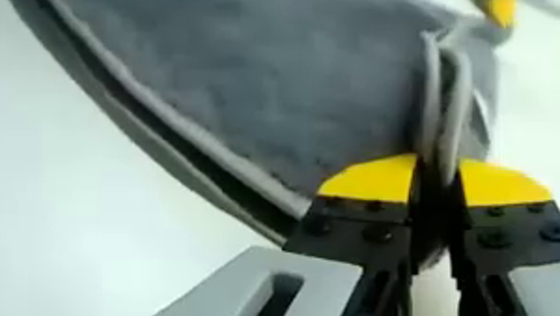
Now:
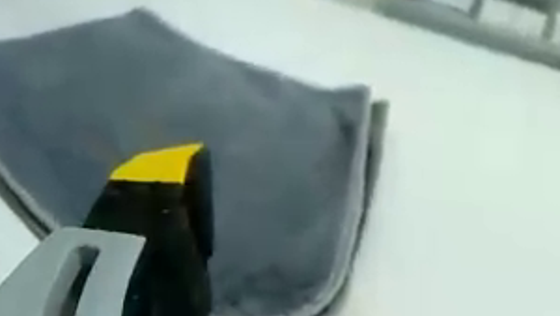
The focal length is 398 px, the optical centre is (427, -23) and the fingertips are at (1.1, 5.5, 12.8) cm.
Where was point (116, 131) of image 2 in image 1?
[229, 20]
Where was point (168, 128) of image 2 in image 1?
[289, 25]
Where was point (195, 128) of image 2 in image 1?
[315, 27]
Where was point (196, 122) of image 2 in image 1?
[316, 22]
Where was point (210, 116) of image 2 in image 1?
[329, 19]
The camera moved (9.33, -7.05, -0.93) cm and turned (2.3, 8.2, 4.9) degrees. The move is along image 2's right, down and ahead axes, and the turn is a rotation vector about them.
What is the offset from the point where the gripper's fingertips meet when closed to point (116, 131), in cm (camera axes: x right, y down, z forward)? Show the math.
In image 1: (229, 20)
Lens distortion: too large to triangulate
Depth by eye ~ 20.7 cm
Right of the camera ~ -22.7 cm
Down from the camera ~ 11.2 cm
Offset = (right, down, depth) - fingertips = (-22.7, 11.2, 20.7) - (1.1, 5.5, 12.8) = (-23.8, 5.7, 7.9) cm
Between the fingers? no
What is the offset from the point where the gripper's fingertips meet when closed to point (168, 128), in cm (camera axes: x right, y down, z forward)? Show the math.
In image 1: (289, 25)
Lens distortion: too large to triangulate
Depth by eye ~ 24.7 cm
Right of the camera ~ -20.3 cm
Down from the camera ~ 11.8 cm
Offset = (right, down, depth) - fingertips = (-20.3, 11.8, 24.7) - (1.1, 5.5, 12.8) = (-21.4, 6.3, 11.9) cm
Between the fingers? no
